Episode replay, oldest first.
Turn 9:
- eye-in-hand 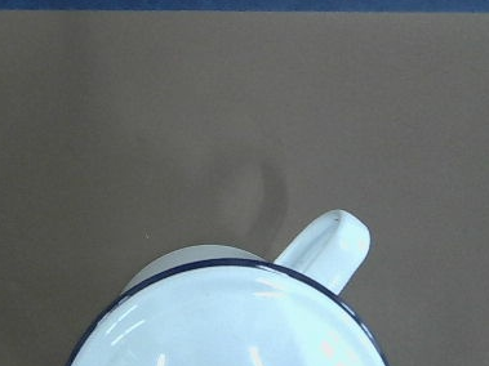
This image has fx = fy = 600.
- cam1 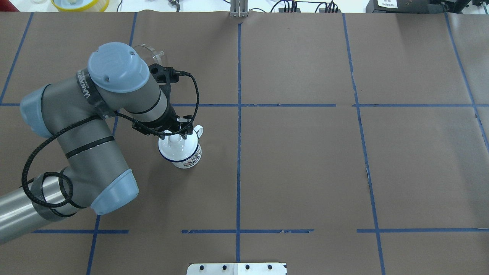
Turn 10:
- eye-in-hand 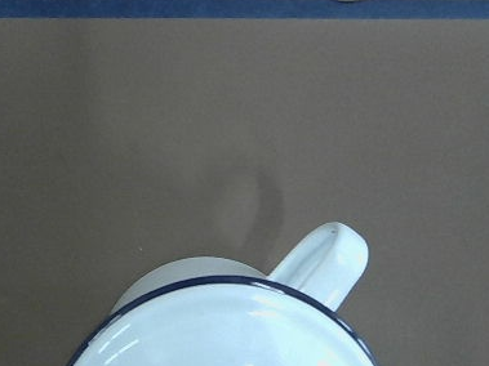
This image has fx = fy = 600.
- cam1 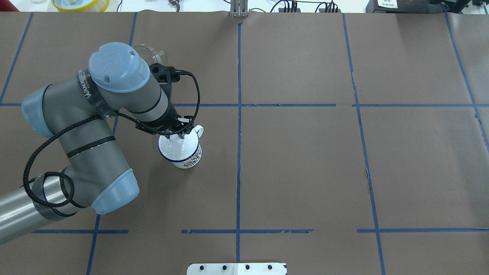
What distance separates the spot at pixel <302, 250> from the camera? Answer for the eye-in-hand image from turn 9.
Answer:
25.6 centimeters
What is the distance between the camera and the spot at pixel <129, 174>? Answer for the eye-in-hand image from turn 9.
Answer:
28.5 centimeters
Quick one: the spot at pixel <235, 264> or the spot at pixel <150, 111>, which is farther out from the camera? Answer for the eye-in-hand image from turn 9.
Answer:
the spot at pixel <150, 111>
